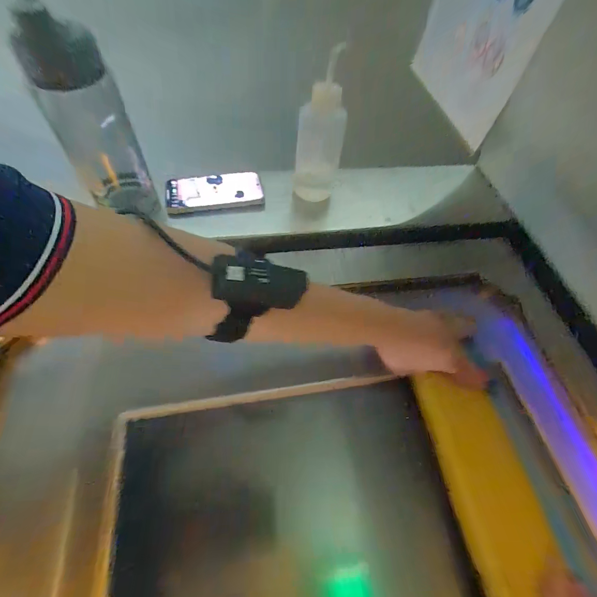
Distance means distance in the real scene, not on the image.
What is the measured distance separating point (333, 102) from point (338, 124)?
1.75 inches

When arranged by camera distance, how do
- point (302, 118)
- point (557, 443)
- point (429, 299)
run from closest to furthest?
point (302, 118)
point (429, 299)
point (557, 443)

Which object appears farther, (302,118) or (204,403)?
(302,118)

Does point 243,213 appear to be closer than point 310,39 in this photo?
No

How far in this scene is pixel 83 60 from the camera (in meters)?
0.341

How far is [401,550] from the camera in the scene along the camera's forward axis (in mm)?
405

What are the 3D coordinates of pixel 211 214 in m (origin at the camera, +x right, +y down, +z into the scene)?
(-0.147, -0.142, 0.540)

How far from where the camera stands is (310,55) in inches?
15.58

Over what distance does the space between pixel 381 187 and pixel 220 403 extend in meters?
0.463

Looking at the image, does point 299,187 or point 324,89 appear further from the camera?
point 299,187

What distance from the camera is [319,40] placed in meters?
0.355

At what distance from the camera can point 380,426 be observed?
44.3 centimetres

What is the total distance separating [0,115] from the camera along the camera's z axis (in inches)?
14.66

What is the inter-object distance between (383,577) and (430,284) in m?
0.408

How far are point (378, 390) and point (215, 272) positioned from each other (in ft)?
1.013

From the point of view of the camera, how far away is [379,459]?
447 mm

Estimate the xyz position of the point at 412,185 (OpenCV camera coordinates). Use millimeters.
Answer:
(212, -211, 594)

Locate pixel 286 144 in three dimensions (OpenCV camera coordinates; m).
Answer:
(-0.020, -0.261, 0.538)

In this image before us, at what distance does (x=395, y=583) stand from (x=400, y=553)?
3.2 cm

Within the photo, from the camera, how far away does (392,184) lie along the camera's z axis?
1.935 ft

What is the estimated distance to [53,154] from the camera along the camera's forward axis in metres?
0.412

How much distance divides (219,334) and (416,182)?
1.602 feet

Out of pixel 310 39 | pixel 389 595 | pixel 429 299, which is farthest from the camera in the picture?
pixel 429 299
